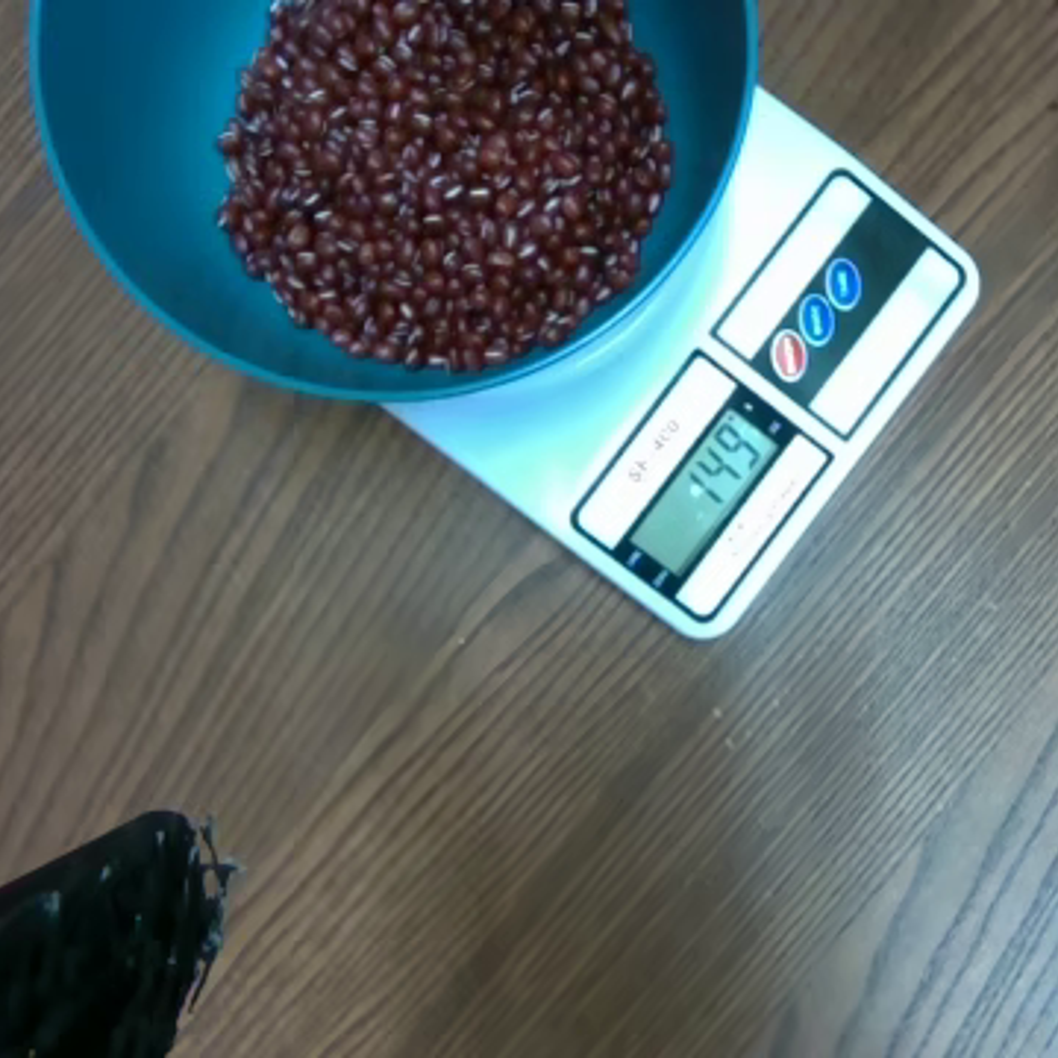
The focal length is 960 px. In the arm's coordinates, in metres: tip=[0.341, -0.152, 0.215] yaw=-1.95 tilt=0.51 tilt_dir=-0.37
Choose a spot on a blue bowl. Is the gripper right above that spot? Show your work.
Blue bowl: pixel (136, 60)
Going straight down, the gripper lands at: (674, 669)
Gap right in the picture ≈ -0.142 m
Gap up in the picture ≈ 0.162 m
Picture right, in the arm's axes = (cos(yaw), sin(yaw)) = (cos(-1.95), sin(-1.95)) = (-0.370, -0.929)
Picture up, in the arm's axes = (-sin(yaw), cos(yaw)) = (0.929, -0.370)
Move = gap right × picture right + gap up × picture up = -0.142 × (-0.370, -0.929) + 0.162 × (0.929, -0.370) = (0.203, 0.072) m
Target = tip + move = (0.341, -0.152) + (0.203, 0.072) = (0.544, -0.080) m
Distance to move = √(0.203² + 0.072²) = 0.215 m
Lined up (within 0.02 m)? 0.215 ≥ 0.02, so no
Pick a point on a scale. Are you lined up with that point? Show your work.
Scale: pixel (674, 451)
Going straight down, the gripper lands at: (674, 669)
Gap right in the picture ≈ -0.002 m
Gap up in the picture ≈ 0.069 m
Picture right, in the arm's axes = (cos(yaw), sin(yaw)) = (cos(-1.95), sin(-1.95)) = (-0.370, -0.929)
Picture up, in the arm's axes = (-sin(yaw), cos(yaw)) = (0.929, -0.370)
Move = gap right × picture right + gap up × picture up = -0.002 × (-0.370, -0.929) + 0.069 × (0.929, -0.370) = (0.065, -0.024) m
Target = tip + move = (0.341, -0.152) + (0.065, -0.024) = (0.406, -0.176) m
Distance to move = √(0.065² + (-0.024)²) = 0.069 m
Lined up (within 0.02 m)? 0.069 ≥ 0.02, so no
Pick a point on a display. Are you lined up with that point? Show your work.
Display: pixel (733, 456)
Going straight down, the gripper lands at: (674, 669)
Gap right in the picture ≈ 0.017 m
Gap up in the picture ≈ 0.068 m
Picture right, in the arm's axes = (cos(yaw), sin(yaw)) = (cos(-1.95), sin(-1.95)) = (-0.370, -0.929)
Picture up, in the arm's axes = (-sin(yaw), cos(yaw)) = (0.929, -0.370)
Move = gap right × picture right + gap up × picture up = 0.017 × (-0.370, -0.929) + 0.068 × (0.929, -0.370) = (0.057, -0.041) m
Target = tip + move = (0.341, -0.152) + (0.057, -0.041) = (0.398, -0.193) m
Distance to move = √(0.057² + (-0.041)²) = 0.070 m
Lined up (within 0.02 m)? 0.070 ≥ 0.02, so no
